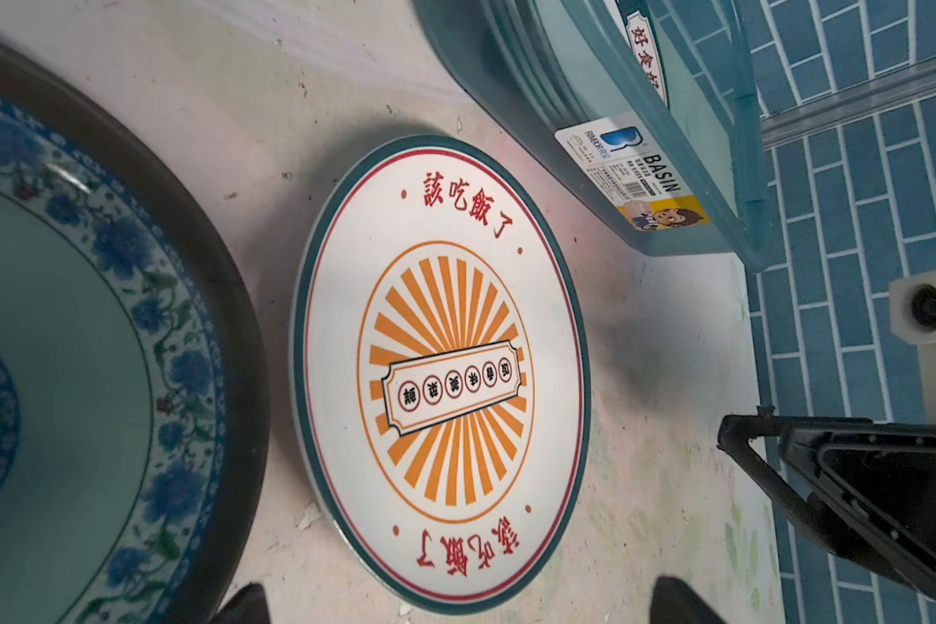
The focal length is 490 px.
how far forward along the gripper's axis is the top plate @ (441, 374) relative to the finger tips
4.5 in.
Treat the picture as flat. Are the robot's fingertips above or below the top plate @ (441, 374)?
Below.
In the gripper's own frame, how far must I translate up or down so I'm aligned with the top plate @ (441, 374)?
Down by 1.2 in.
